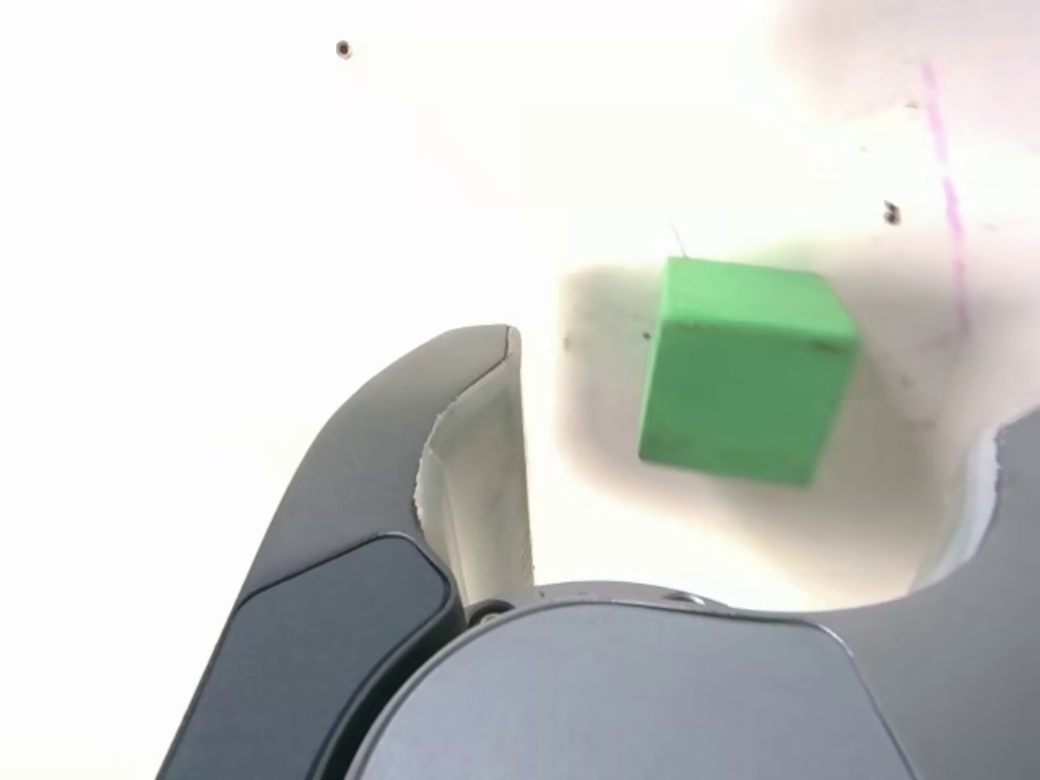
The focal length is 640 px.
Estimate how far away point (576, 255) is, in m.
0.17
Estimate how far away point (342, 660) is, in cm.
6.1
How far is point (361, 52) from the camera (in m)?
0.16
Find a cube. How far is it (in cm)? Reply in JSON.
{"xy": [756, 345], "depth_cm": 13.4}
